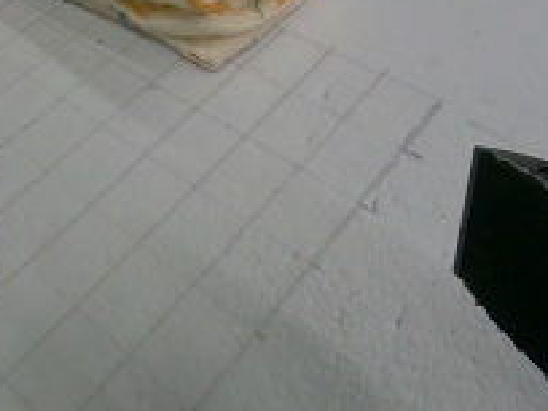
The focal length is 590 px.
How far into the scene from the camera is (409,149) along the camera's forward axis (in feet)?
0.585

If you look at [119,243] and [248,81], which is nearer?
[119,243]

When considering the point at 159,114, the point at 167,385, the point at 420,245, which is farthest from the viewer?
the point at 159,114

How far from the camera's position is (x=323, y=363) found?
0.141 m

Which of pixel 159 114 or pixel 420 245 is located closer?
pixel 420 245

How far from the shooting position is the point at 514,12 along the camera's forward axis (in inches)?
8.45

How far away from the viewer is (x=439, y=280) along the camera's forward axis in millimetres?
155

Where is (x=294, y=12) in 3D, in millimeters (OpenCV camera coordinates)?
(7, -70, 212)

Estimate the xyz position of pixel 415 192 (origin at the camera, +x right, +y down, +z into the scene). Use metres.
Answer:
(0.037, -0.004, 0.170)

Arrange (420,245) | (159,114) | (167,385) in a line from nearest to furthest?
(167,385)
(420,245)
(159,114)

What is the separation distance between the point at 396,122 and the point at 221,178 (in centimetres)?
5.6

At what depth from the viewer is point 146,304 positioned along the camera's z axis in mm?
145

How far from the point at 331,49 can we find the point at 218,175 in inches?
2.55

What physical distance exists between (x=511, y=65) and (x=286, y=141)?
0.079m

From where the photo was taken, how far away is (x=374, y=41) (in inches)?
8.03

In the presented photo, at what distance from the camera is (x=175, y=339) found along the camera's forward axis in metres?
0.141

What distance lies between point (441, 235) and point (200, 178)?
6.6cm

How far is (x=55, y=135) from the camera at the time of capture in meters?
0.174

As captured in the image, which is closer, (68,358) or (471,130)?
(68,358)

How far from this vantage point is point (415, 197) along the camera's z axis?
0.553 ft

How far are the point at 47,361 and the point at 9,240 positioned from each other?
37 mm

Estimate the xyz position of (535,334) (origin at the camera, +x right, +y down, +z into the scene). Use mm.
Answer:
(36, 18, 92)

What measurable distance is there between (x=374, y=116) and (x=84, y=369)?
0.364 feet
